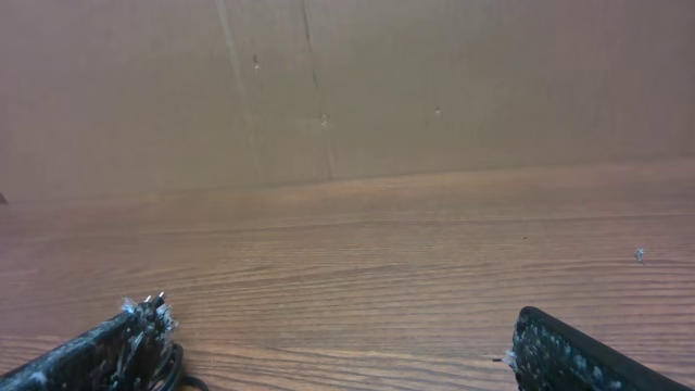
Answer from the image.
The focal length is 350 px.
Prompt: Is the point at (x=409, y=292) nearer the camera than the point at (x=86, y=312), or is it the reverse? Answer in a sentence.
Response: Comparing how far the point at (x=409, y=292) and the point at (x=86, y=312) are from the camera, the nearer is the point at (x=409, y=292).

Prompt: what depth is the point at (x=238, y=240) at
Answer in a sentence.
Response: Measured from the camera, the point at (x=238, y=240) is 51.6 cm away.

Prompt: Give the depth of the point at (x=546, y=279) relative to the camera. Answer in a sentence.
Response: Along the camera's viewing axis, the point at (x=546, y=279) is 34.7 cm out.

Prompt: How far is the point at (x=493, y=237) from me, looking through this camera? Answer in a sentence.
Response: Seen from the camera, the point at (x=493, y=237) lies at a depth of 42.4 cm.

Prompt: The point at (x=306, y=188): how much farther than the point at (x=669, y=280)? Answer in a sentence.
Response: The camera's distance to the point at (x=306, y=188) is greater than its distance to the point at (x=669, y=280) by 32.6 cm.

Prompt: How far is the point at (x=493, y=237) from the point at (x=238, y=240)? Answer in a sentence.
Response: The straight-line distance between the point at (x=493, y=237) and the point at (x=238, y=240) is 34.8 cm.

